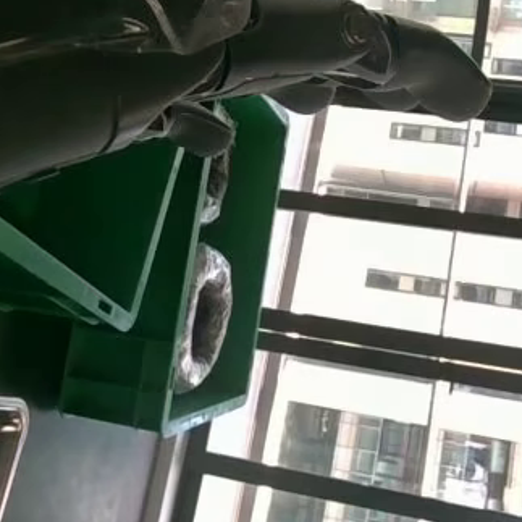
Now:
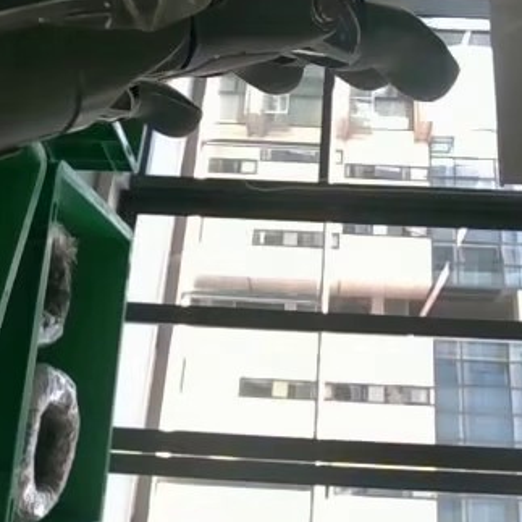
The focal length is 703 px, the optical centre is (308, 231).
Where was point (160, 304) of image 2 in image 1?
[298, 191]
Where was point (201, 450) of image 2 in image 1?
[328, 334]
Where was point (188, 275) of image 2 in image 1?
[325, 164]
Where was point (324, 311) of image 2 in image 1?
[460, 210]
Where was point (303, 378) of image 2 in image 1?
[431, 275]
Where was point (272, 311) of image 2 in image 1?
[405, 206]
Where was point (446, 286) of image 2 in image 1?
out of view
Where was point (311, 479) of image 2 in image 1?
[432, 373]
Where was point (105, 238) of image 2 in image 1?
[264, 122]
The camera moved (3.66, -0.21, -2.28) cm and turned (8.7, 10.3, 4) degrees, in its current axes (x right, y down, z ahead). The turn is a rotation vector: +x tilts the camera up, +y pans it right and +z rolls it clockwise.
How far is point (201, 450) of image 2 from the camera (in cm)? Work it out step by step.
In image 1: (328, 334)
Lens distortion: small
With the camera's turn undone = (328, 334) rotated by (-8.7, -10.3, -4) degrees = (211, 451)
Shift in x = 211 - 201 = 10 px
Pixels from centre = 211 - 308 = -97 px
Depth = (focal length * move right - pixels from centre * move ahead) / shift = (703 * 3.66 - (-97) * (-2.28)) / 10 = (2572.98 - 221.16) / 10 = 2351.82 / 10 = 235.2 cm
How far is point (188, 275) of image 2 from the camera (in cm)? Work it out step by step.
In image 1: (325, 164)
Lens distortion: small
With the camera's turn undone = (325, 164) rotated by (-8.7, -10.3, -4) degrees = (197, 274)
Shift in x = 197 - 188 = 9 px, too small to triangulate
Depth by eye ≈ 262.1 cm
